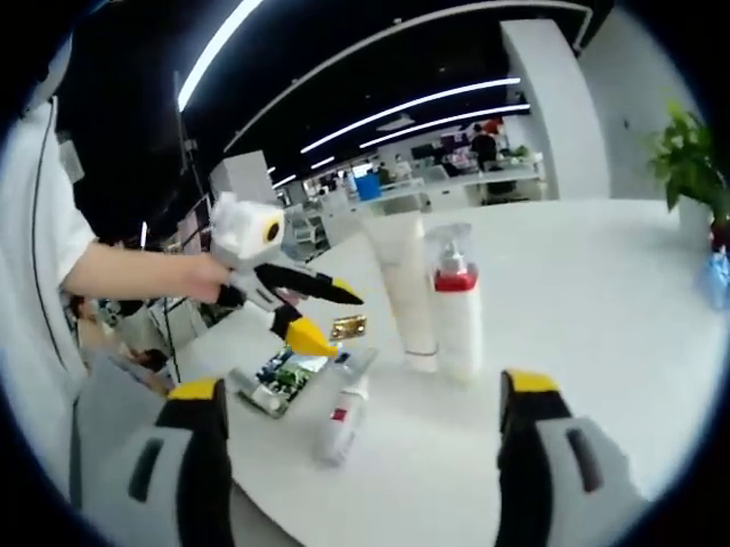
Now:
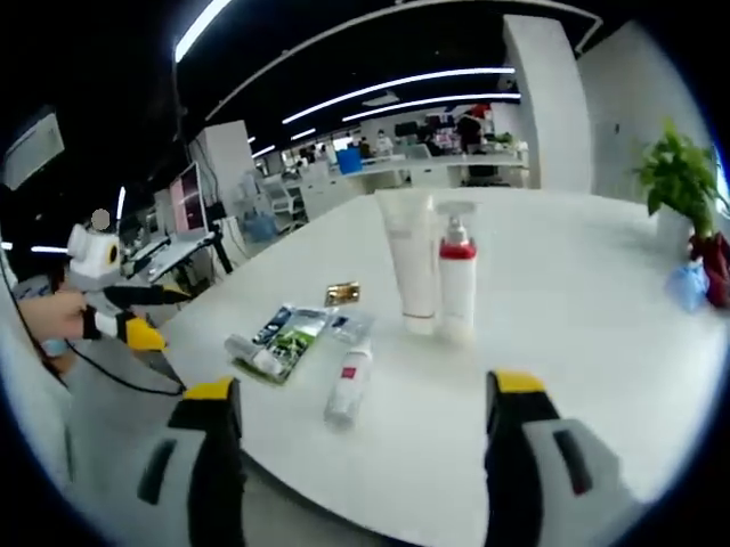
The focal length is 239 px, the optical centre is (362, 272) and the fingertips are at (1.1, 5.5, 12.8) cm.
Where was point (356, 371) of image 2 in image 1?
[347, 414]
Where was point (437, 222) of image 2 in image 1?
[428, 250]
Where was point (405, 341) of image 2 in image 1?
[407, 379]
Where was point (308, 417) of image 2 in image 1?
[301, 454]
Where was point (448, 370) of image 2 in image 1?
[452, 409]
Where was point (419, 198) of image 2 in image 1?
[407, 225]
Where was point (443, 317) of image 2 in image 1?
[444, 354]
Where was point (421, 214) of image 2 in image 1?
[411, 243]
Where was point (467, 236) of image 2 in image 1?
[464, 263]
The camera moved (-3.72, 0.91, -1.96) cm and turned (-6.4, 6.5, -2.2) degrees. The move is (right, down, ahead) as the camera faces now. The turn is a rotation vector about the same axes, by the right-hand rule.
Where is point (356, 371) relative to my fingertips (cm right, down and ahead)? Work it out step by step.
In image 1: (347, 414)
Lens distortion: noticeable, but triangulation still works here
Corrected for the turn = (347, 414) rotated by (6.4, -6.5, 2.2) degrees = (316, 381)
Disparity in x = 316 − 356 = -40 px
Pixels from centre = 316 − 362 = -46 px
Depth = (focal length × move right − pixels from centre × move ahead) / disparity = (239 × (-3.72) − (-46) × (-1.96)) / (-40) = (-889.08 − 90.16) / (-40) = -979.24 / (-40) = 24.5 cm
Right of the camera ≈ -0.6 cm
Down from the camera ≈ 10.9 cm
From the fingertips = (right, down, depth) − fingertips = (-0.6, 10.9, 24.5) − (1.1, 5.5, 12.8) = (-1.7, 5.4, 11.7) cm
Would the fingertips close on that exact spot? no
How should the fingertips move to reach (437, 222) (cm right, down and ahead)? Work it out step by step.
In image 1: (428, 250)
Lens distortion: small
Corrected for the turn = (428, 250) rotated by (6.4, -6.5, 2.2) degrees = (402, 226)
Disparity in x = 402 − 437 = -35 px
Pixels from centre = 402 − 362 = 40 px
Depth = (focal length × move right − pixels from centre × move ahead) / disparity = (239 × (-3.72) − 40 × (-1.96)) / (-35) = (-889.08 − (-78.4)) / (-35) = -810.68 / (-35) = 23.2 cm
Right of the camera ≈ 7.7 cm
Down from the camera ≈ -5.0 cm
From the fingertips = (right, down, depth) − fingertips = (7.7, -5.0, 23.2) − (1.1, 5.5, 12.8) = (6.6, -10.5, 10.4) cm
Would the fingertips close on that exact spot? no
